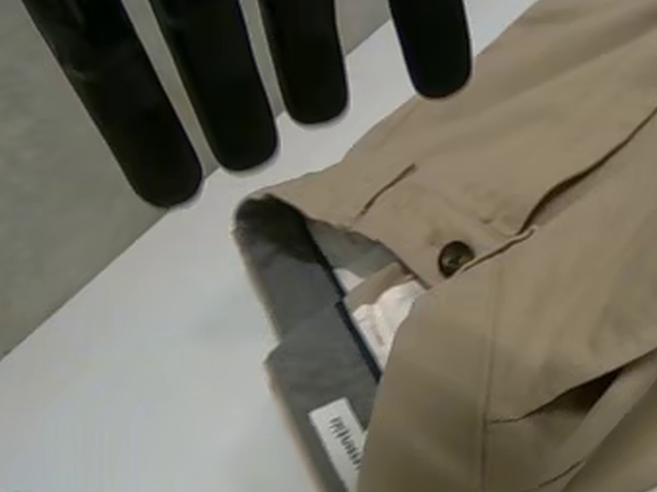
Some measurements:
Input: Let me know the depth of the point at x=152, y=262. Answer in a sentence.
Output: Its depth is about 67.7 cm.
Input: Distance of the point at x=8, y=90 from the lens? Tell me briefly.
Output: Somewhere near 67.9 cm.
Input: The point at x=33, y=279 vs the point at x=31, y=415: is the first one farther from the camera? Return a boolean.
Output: true
